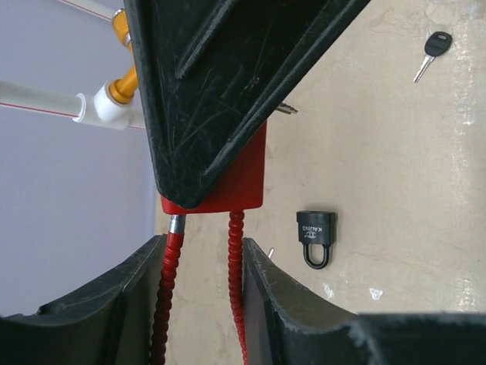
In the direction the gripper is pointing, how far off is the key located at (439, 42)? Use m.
around 0.327 metres

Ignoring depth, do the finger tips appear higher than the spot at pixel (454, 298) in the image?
yes

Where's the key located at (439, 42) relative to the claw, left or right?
right

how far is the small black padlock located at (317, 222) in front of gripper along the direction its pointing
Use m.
around 0.207 metres

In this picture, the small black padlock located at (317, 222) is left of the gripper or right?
right

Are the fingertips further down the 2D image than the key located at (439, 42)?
yes

